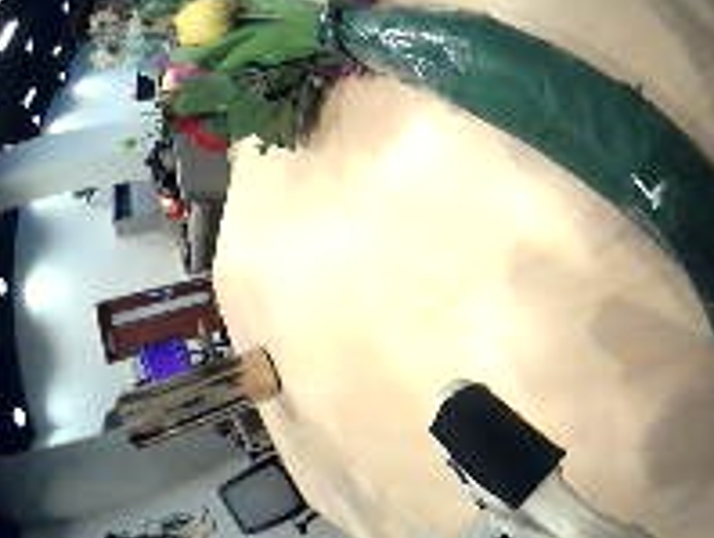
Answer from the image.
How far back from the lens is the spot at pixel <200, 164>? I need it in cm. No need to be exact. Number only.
259
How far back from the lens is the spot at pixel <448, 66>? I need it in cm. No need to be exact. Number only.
8
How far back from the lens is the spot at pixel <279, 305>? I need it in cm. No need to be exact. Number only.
39
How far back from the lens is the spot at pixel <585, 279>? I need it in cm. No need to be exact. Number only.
10
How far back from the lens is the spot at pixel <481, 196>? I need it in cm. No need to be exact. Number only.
13
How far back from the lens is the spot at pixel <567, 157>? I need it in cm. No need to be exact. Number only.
7
